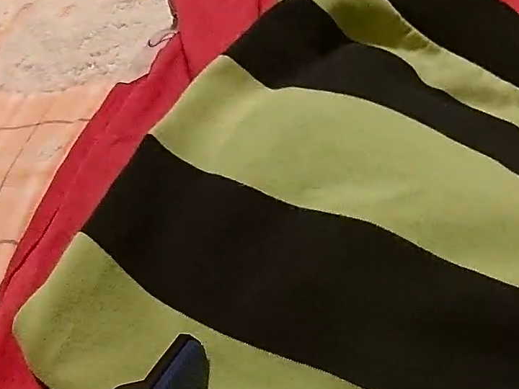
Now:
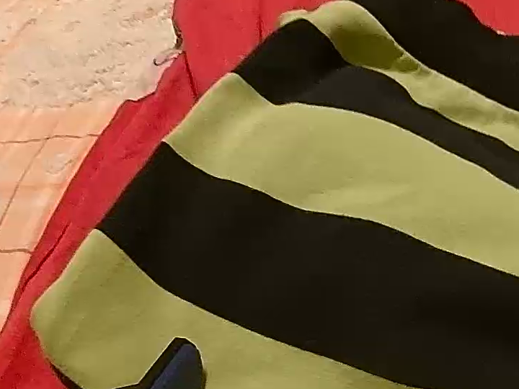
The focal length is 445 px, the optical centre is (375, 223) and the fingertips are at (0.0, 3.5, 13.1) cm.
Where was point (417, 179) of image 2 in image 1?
[422, 174]
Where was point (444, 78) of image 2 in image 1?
[455, 57]
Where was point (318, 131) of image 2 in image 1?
[315, 119]
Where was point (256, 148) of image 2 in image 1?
[249, 139]
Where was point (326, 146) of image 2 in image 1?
[324, 137]
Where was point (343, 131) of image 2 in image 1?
[342, 119]
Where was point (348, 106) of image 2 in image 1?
[349, 91]
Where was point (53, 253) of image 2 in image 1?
[39, 244]
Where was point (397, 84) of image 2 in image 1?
[403, 63]
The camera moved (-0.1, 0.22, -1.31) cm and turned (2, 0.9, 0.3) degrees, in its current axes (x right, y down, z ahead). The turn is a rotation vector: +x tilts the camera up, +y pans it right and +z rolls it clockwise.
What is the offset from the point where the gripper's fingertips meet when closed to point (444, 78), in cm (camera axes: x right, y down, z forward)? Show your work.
Match in image 1: (455, 57)
Lens distortion: too large to triangulate
Estimated depth ≈ 19.0 cm
Right of the camera ≈ 3.1 cm
Down from the camera ≈ -6.5 cm
Offset = (right, down, depth) - fingertips = (3.1, -6.5, 19.0) - (0.0, 3.5, 13.1) = (3.1, -10.0, 5.9) cm
Between the fingers? no
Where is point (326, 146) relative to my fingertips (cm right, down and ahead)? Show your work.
Match in image 1: (324, 137)
Lens distortion: small
Corrected for the turn = (324, 137) rotated by (-2, -0.9, -0.3) degrees = (317, 153)
Disparity in x = 317 - 326 = -9 px, too small to triangulate
Estimated depth ≈ 14.5 cm
Right of the camera = (x - centre x) * depth / focal length = (326 - 375) * 14.5 / 445 = -1.6 cm
Down from the camera = (y - centre y) * depth / focal length = (146 - 223) * 14.5 / 445 = -2.5 cm
Offset = (right, down, depth) - fingertips = (-1.6, -2.5, 14.5) - (0.0, 3.5, 13.1) = (-1.6, -6.0, 1.4) cm
Between the fingers? no
